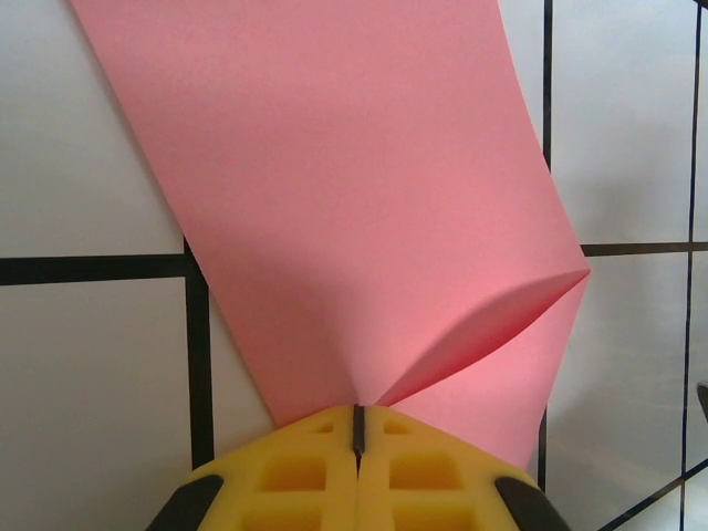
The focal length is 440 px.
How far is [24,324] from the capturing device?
0.211 feet

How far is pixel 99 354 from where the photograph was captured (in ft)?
0.23

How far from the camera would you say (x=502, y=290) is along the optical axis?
0.12 meters

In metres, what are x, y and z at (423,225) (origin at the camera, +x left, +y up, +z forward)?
(-0.017, 0.010, 0.103)

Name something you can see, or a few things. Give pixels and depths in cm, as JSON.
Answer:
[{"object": "partly folded pink paper", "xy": [333, 166], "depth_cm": 8.9}]

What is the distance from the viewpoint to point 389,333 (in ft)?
0.32

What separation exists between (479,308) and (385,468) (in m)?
0.06

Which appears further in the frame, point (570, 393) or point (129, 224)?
point (570, 393)

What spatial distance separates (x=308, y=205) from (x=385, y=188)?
20 millimetres

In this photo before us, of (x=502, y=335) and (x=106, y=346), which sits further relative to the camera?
(x=502, y=335)

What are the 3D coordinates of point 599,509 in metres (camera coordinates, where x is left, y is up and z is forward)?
(-0.087, -0.085, 0.152)

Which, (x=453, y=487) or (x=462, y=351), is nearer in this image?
(x=453, y=487)

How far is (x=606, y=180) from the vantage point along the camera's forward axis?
5.73 inches

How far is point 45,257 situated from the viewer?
0.214 feet

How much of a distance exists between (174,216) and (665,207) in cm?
17.9

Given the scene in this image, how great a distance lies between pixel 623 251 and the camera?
0.503ft

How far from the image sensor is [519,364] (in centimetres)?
12.2

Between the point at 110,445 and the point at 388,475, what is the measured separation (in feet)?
0.15
